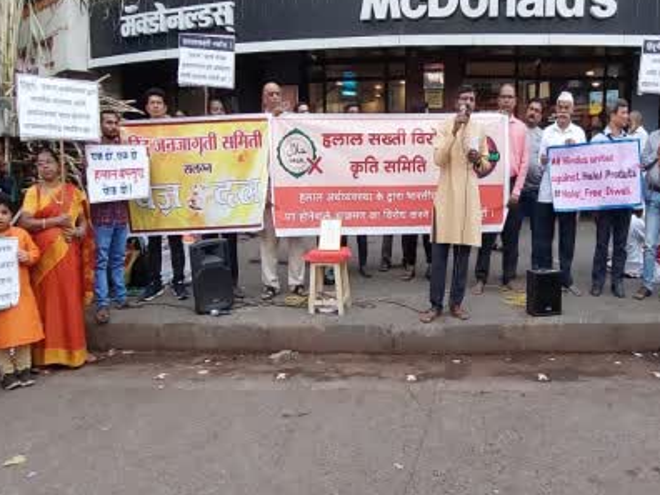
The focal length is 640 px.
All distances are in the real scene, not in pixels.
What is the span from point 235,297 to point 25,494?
3.42m

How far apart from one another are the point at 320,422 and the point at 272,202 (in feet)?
10.3

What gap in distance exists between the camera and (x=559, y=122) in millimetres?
6750

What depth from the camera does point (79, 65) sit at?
63.5 feet

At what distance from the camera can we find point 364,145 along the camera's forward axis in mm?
6889

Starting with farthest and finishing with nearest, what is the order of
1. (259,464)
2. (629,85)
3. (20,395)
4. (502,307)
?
(629,85) → (502,307) → (20,395) → (259,464)

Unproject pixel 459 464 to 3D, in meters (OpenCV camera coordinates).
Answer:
(0.74, 1.23, 3.60)

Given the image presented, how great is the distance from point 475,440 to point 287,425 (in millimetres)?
1226

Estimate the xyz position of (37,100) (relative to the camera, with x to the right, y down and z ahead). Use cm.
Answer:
(-251, -128, 602)

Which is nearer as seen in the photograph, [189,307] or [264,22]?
[189,307]

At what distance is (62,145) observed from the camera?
6457 mm

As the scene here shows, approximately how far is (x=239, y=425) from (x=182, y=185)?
11.1 feet

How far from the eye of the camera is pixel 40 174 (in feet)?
18.9

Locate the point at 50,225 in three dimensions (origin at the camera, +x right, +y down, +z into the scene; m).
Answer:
(-2.22, -0.18, 5.57)

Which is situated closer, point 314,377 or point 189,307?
point 314,377

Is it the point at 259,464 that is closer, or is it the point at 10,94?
the point at 259,464

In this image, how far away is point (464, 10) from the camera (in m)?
12.5

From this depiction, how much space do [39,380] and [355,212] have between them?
3280 mm

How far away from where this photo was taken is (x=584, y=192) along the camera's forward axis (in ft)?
20.8

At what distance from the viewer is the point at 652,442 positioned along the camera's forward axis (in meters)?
3.68

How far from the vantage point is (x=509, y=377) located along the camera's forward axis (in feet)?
16.2

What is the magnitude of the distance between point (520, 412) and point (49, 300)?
3863mm

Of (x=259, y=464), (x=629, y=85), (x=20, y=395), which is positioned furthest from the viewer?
(x=629, y=85)
